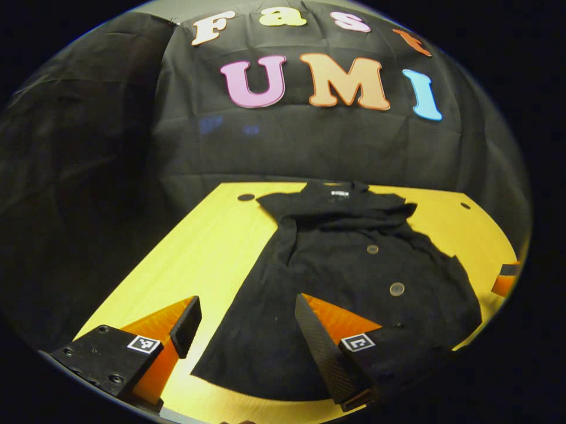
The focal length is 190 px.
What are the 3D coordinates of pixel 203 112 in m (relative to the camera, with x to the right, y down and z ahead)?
(-0.338, -0.519, 0.676)

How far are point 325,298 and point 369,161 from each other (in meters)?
0.684

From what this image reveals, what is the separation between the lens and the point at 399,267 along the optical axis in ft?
0.787

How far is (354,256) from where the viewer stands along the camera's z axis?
0.902 ft

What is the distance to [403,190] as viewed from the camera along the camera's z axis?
22.85 inches

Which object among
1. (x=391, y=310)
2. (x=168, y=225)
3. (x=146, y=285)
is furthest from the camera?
(x=168, y=225)

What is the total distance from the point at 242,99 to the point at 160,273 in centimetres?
77.2

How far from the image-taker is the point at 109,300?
16.0 cm

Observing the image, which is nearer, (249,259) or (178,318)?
(178,318)

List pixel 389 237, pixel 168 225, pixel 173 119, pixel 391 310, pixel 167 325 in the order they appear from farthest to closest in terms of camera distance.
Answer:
pixel 168 225
pixel 173 119
pixel 389 237
pixel 391 310
pixel 167 325

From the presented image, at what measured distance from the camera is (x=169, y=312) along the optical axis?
0.087 meters

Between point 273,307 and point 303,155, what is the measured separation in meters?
0.659

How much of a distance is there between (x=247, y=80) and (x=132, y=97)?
49.9cm

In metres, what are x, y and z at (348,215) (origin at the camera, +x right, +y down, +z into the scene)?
(0.127, 0.007, 0.343)

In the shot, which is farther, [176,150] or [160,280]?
[176,150]

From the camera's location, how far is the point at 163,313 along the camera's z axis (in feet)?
0.276

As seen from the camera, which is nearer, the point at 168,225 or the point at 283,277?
the point at 283,277

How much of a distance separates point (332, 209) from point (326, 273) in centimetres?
14.2

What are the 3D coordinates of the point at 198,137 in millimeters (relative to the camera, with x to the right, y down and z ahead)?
(-371, -394, 725)

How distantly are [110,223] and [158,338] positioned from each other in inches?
25.15

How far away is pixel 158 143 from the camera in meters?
0.705

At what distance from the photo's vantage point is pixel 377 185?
0.741m

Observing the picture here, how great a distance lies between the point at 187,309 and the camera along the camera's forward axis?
0.319 feet
